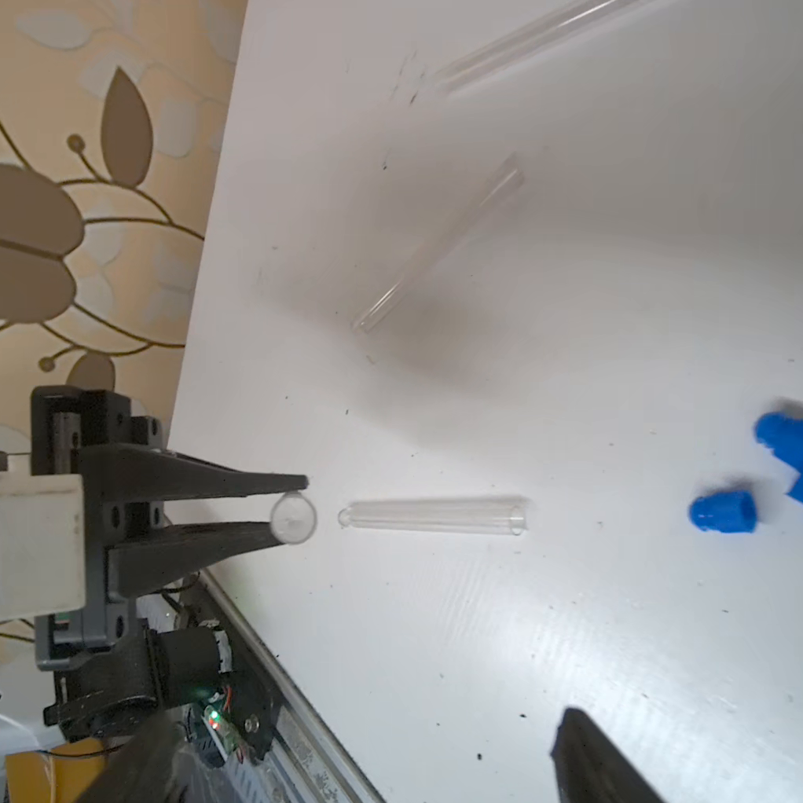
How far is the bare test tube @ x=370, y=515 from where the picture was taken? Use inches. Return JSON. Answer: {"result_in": 14.6}
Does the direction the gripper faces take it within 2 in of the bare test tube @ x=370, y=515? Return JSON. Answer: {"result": false}
